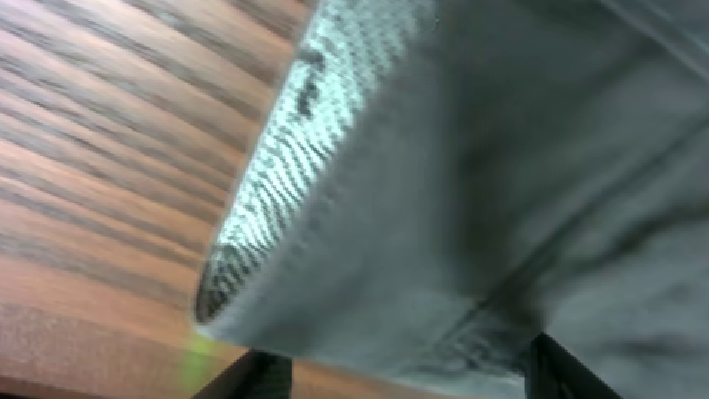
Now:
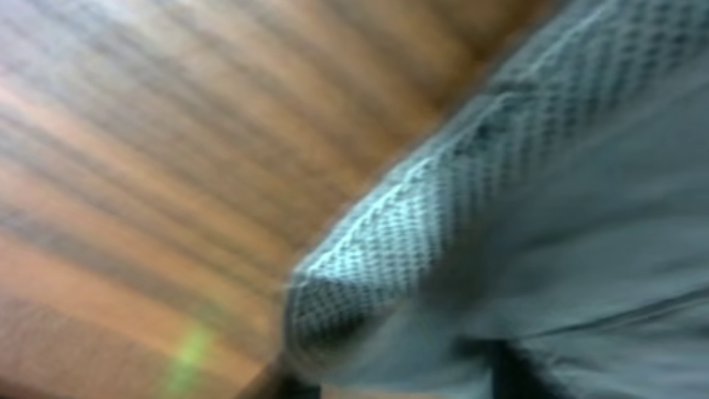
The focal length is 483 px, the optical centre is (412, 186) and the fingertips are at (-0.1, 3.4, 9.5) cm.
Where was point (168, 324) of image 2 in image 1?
[164, 315]
